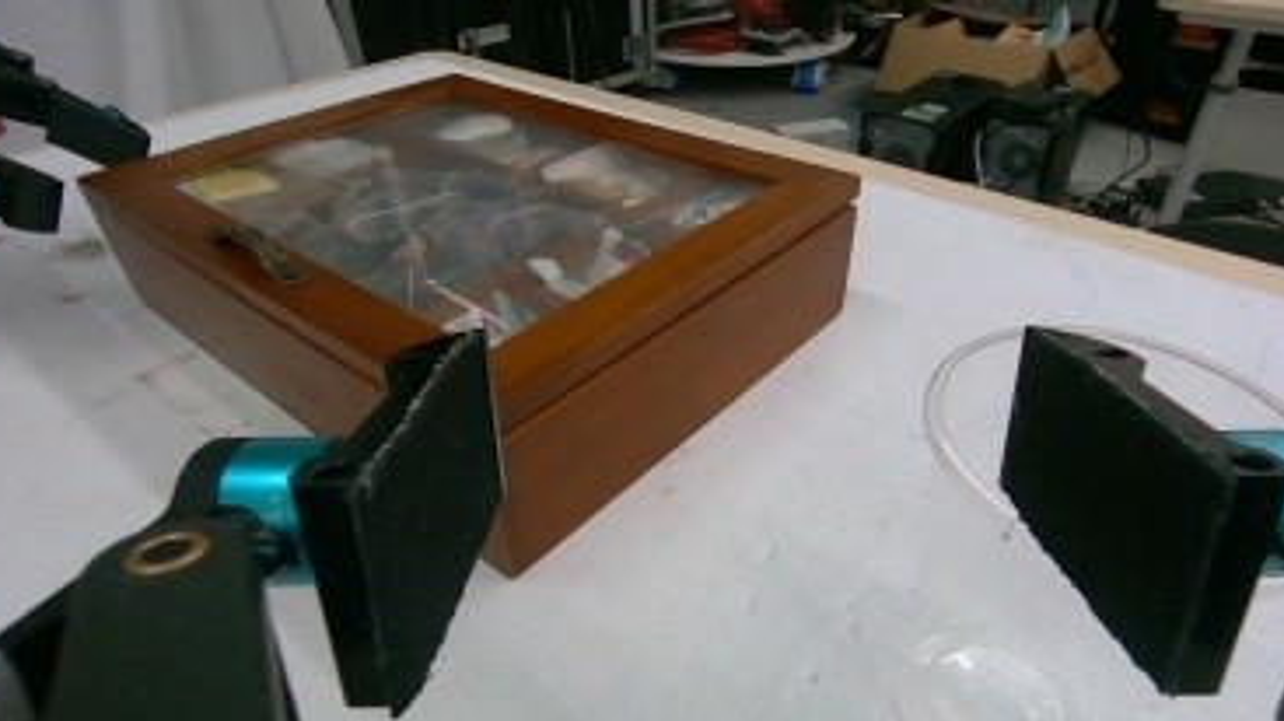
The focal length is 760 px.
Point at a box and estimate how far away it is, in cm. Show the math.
Position in the image: (967, 43)
Endpoints: (890, 48), (1104, 52)
Apparent size = √((1104 − 890)² + (52 − 48)²) = 214 px
Actual size ≈ 62.4 cm
Depth = focal length × actual size ÷ apparent size = 760 × 62.4 ÷ 214 = 221.6 cm
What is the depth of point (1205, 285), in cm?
36.1
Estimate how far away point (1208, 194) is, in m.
1.948
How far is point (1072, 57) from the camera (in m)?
2.202
